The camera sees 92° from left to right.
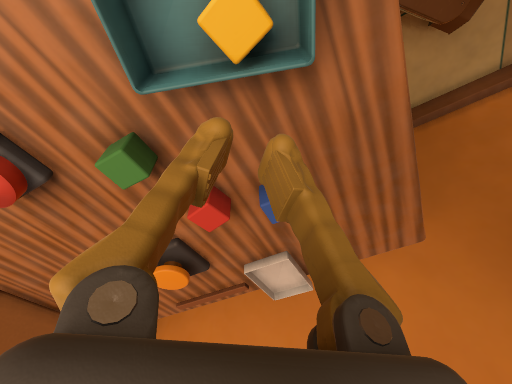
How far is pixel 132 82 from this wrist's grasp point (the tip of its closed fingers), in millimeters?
177

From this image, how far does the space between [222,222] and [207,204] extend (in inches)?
1.73

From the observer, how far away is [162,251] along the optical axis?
8.1 cm

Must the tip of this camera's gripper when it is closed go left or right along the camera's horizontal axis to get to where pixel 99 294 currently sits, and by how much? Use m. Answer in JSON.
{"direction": "left", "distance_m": 0.027}

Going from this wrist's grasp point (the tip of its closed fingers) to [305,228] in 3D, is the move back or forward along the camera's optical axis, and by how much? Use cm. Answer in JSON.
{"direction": "back", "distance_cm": 3.3}

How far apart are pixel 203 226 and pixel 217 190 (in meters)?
0.06

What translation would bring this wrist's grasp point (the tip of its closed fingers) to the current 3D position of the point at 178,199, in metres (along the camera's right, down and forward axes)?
(-0.021, 0.025, -0.050)

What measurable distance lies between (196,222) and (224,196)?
0.06m

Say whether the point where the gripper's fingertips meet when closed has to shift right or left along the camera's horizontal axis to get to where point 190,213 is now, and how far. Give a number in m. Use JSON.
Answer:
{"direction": "left", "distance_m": 0.097}

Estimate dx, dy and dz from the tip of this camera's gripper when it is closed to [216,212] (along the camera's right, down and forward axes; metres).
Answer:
(-0.055, 0.054, 0.243)

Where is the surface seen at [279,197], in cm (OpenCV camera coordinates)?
(1.1, 0.3, 11.4)

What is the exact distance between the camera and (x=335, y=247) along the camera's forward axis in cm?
8.6

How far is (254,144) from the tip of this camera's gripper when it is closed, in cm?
22.9

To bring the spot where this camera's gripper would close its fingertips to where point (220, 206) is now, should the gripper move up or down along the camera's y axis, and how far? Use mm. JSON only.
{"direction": "down", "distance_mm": 45}

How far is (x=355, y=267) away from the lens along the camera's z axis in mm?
81

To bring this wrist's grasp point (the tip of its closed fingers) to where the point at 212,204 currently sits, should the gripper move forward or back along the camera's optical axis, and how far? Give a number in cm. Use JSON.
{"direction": "forward", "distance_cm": 23.9}

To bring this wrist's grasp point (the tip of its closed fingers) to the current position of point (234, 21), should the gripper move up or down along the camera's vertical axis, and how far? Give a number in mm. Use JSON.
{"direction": "up", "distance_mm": 126}

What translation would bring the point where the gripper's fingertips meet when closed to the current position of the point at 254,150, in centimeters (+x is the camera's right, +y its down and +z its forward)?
(0.3, -3.9, 23.1)

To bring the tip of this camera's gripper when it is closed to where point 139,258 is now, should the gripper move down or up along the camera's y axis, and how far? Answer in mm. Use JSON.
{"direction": "down", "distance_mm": 40}

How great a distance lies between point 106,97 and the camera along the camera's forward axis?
306 millimetres
